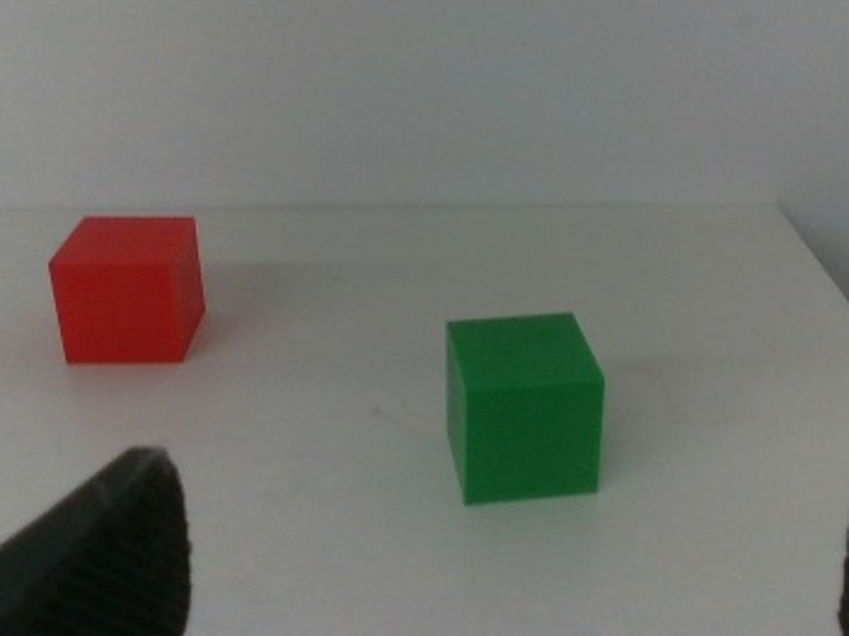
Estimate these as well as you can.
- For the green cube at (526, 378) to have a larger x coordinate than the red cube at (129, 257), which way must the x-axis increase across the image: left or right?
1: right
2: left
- 1: right
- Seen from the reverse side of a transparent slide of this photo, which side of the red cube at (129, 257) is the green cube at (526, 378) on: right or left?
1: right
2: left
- 2: left
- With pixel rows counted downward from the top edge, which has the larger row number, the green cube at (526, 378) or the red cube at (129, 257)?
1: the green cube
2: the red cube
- 1: the green cube
